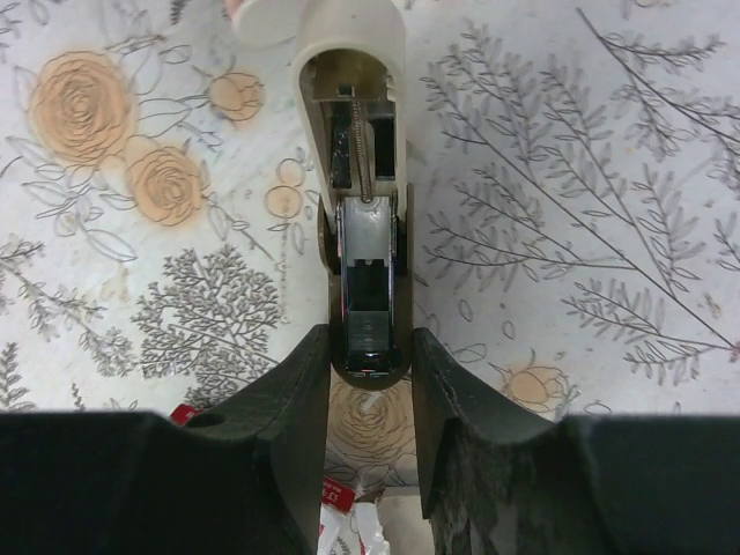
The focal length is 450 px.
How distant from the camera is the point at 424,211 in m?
0.15

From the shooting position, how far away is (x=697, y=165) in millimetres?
138

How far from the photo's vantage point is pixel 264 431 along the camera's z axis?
0.07m

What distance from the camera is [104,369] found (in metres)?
0.17

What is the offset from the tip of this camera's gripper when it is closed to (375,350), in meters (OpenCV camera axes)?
(0.001, 0.002, -0.013)

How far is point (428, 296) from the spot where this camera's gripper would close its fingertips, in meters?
0.02

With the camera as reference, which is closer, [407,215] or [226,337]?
[407,215]

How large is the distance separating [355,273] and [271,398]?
0.05 m

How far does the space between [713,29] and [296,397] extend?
0.523 ft

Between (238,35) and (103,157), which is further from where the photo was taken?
(103,157)

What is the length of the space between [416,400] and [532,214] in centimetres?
7.4

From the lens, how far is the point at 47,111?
0.16m

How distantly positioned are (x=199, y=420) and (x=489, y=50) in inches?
5.29

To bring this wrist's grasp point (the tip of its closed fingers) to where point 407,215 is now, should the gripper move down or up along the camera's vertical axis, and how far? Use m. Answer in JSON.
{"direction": "up", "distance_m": 0.037}

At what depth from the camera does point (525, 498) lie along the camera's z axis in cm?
4.2

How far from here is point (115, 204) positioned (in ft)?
0.53

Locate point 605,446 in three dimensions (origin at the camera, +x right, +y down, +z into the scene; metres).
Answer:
(0.016, 0.012, 0.032)

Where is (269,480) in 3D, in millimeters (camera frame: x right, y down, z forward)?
(-13, 25, 58)

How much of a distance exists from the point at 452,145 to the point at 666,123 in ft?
0.21

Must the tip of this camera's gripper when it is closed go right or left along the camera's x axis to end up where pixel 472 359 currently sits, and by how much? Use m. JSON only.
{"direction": "right", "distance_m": 0.034}

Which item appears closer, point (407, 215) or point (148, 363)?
point (407, 215)

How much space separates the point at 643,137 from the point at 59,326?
0.21 m

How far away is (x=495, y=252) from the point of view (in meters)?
0.15

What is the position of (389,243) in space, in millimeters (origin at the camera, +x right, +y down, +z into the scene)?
(4, -11, 128)

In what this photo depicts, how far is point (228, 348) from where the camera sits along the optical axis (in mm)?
161
